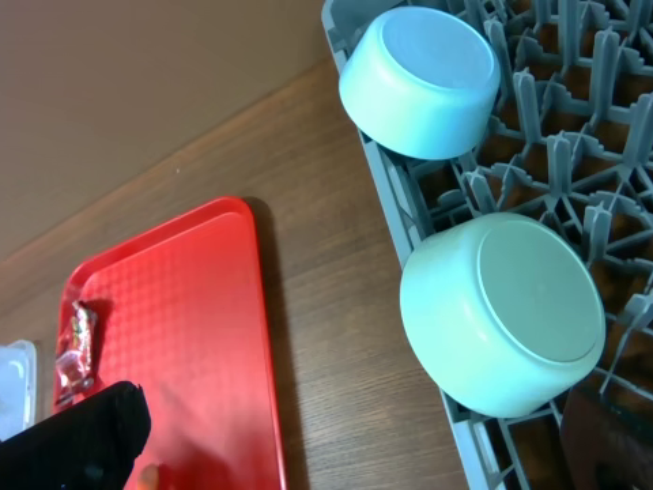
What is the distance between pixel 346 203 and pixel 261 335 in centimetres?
15.0

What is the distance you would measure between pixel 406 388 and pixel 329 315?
9.5cm

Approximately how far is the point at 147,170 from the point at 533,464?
0.54 meters

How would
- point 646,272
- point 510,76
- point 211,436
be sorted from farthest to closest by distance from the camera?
point 211,436, point 510,76, point 646,272

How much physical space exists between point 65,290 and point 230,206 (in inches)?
10.13

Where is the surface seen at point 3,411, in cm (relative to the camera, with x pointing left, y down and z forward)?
(40.6, 21.0, 57.5)

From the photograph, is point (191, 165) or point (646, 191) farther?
point (191, 165)

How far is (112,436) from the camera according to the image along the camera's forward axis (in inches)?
3.33

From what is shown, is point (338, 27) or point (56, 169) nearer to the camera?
point (338, 27)

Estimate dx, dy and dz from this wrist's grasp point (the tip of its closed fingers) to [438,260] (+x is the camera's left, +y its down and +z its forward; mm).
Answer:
(-56, -26, 141)

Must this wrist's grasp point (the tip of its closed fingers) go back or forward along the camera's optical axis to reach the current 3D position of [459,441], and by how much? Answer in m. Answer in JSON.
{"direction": "forward", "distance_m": 0.130}

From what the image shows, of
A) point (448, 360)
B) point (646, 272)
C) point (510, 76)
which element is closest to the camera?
point (448, 360)

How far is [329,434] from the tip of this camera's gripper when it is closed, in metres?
0.30

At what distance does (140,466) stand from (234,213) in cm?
27.3

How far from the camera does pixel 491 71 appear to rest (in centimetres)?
29.6

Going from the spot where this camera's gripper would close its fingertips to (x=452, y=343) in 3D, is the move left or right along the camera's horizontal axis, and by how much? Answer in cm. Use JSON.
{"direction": "right", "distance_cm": 5.8}

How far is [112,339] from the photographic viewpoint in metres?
0.53

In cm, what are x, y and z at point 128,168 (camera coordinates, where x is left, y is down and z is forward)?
(25.6, -10.0, 58.7)

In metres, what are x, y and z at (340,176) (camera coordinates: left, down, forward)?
(-0.015, -0.068, 0.441)

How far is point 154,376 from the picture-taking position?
0.48m

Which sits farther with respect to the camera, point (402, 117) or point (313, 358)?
point (313, 358)

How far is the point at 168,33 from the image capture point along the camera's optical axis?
435 mm

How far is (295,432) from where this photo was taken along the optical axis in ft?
1.25

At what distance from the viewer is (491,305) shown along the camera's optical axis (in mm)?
209

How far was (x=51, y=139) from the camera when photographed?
521 mm

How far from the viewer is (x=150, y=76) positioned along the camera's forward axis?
0.47 metres

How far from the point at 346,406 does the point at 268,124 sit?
32.0 centimetres
